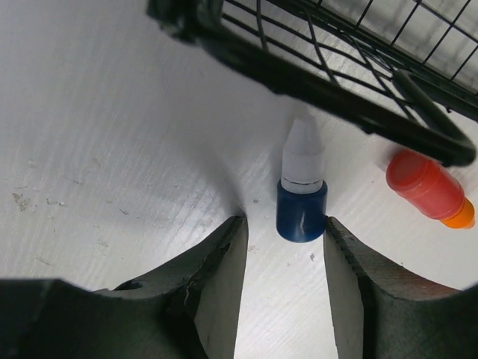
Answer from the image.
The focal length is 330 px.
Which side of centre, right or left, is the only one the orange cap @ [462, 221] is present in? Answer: Right.
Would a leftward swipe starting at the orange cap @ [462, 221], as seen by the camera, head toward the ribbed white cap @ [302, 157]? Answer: Yes.
